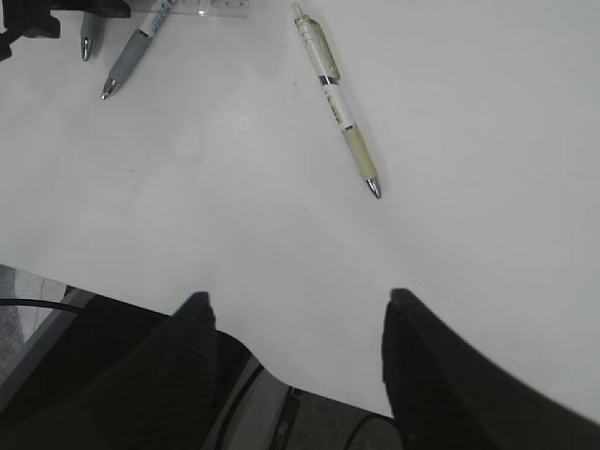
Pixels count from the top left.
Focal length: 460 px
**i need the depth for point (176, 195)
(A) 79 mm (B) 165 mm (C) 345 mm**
(C)

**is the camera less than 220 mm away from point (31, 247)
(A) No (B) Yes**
(A)

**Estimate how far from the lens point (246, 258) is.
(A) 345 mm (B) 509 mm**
(A)

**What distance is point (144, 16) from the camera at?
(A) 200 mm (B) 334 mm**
(B)

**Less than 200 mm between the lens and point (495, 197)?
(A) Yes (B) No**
(B)

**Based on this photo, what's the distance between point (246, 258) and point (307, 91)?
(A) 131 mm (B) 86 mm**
(A)

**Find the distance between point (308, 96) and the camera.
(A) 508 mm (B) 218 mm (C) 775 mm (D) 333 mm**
(D)

